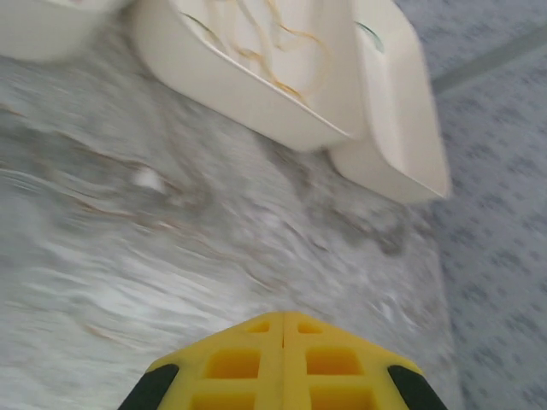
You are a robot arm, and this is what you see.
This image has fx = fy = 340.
Query: In terms of distance to the camera, which is greater: the point at column 504, row 120 or the point at column 182, row 313? Use a full sentence.
Result: Of the point at column 504, row 120 and the point at column 182, row 313, the more distant from the viewpoint is the point at column 504, row 120.
Query: Depth of the point at column 465, row 43 from the viewer? Use a full sentence.
Result: Seen from the camera, the point at column 465, row 43 lies at a depth of 69.1 centimetres.
Query: Which one's further back, the point at column 333, row 358 or the point at column 20, row 36? Use a full sentence.
Result: Comparing the point at column 333, row 358 with the point at column 20, row 36, the object at greater depth is the point at column 20, row 36.
Query: What's the distance between the point at column 333, row 358 and the point at column 460, row 240? Use a full sentence.
Result: Between the point at column 333, row 358 and the point at column 460, row 240, the distance is 72.3 centimetres.
Query: What's farther from the viewpoint: the point at column 133, row 60 or the point at column 460, row 240? Use a full sentence.
Result: Ranking the point at column 133, row 60 and the point at column 460, row 240 by depth, the farther comes out as the point at column 460, row 240.
